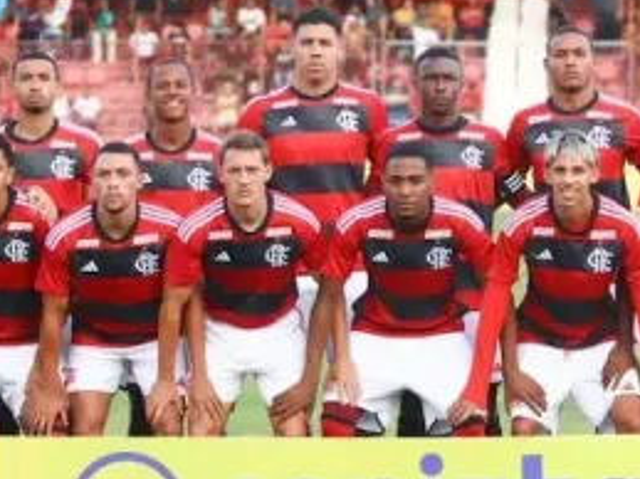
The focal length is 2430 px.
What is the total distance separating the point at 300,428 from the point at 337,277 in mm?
595

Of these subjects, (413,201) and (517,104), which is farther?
(517,104)

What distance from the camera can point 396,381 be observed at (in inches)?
349

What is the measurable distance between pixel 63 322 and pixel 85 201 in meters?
1.12

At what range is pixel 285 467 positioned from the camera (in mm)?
7665

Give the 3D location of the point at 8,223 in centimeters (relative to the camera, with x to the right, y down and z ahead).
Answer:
(-112, -6, 891)

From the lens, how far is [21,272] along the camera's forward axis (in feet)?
29.6

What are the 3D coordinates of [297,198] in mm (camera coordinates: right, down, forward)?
(-87, -162, 9675)

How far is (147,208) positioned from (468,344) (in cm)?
127

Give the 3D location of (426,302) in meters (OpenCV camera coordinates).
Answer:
(0.39, 0.23, 8.88)

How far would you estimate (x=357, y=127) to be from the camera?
9689 mm

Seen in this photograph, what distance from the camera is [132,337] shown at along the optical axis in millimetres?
9028

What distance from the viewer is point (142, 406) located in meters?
9.50

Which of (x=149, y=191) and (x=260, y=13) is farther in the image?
(x=260, y=13)

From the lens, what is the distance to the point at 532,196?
8957mm

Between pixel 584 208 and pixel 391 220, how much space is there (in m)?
0.72

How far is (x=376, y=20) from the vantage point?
32172 millimetres

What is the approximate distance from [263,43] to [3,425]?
63.5ft

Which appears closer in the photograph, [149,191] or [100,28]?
[149,191]

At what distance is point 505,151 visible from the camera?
31.6 feet

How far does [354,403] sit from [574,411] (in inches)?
137
